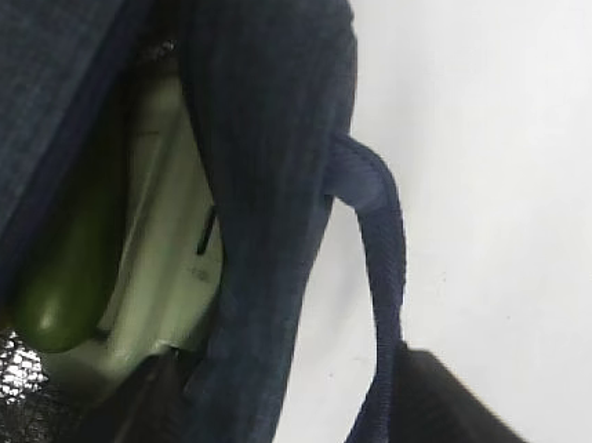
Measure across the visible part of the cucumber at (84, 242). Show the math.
Physical size ≈ 7.5 cm
Endpoints: (35, 347), (126, 154)
Apparent size = √((126 - 35)² + (347 - 154)²) = 213 px
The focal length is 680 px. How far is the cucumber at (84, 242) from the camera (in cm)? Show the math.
Distance = focal length · physical size / apparent size = 680 · 7.5 / 213 = 23.9 cm
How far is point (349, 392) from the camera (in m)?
0.370
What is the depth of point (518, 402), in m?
0.393
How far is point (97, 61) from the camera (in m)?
0.148
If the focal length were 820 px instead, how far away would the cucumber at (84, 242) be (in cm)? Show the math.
Distance = focal length · physical size / apparent size = 820 · 7.5 / 213 = 28.9 cm
